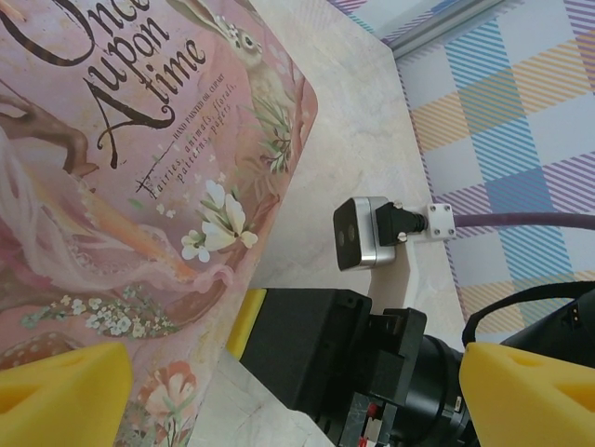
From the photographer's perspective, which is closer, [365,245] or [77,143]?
[77,143]

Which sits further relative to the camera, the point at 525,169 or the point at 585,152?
the point at 525,169

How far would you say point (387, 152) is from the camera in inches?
20.86

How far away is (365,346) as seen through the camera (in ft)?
0.585

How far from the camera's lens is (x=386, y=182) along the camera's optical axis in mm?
501

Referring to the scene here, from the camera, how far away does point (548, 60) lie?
1.898 ft

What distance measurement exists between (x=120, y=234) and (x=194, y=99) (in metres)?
0.070

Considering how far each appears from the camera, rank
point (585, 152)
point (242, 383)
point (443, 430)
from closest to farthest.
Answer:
point (443, 430)
point (242, 383)
point (585, 152)

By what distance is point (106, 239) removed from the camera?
111 millimetres

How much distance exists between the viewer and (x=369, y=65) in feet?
1.835

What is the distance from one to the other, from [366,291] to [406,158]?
0.924 feet

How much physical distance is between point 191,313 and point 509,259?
0.651 meters

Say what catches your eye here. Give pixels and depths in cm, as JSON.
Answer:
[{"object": "pink tin", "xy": [139, 186], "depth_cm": 12.4}]

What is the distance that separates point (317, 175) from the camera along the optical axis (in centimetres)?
37.2

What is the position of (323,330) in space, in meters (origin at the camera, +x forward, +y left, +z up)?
(0.176, -0.015, -0.051)

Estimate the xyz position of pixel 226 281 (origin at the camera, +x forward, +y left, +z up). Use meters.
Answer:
(0.143, 0.026, -0.022)

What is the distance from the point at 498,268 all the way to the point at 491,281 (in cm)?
2.7

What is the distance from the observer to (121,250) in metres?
0.114
